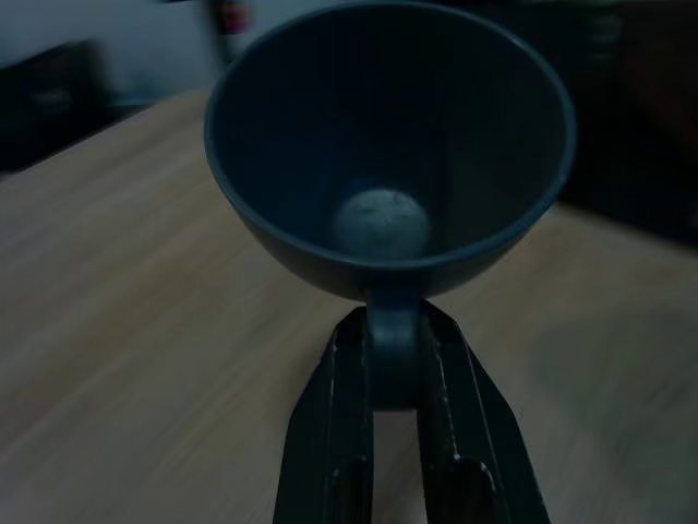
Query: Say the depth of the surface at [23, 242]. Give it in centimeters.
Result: 31.1 centimeters
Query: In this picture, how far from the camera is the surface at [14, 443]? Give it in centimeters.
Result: 21.2 centimeters
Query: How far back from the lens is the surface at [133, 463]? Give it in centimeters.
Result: 20.2 centimeters
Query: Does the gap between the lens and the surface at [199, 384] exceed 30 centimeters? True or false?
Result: false
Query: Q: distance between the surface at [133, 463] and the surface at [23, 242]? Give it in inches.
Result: 7.9 inches
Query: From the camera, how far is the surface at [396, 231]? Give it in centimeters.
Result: 16.1 centimeters
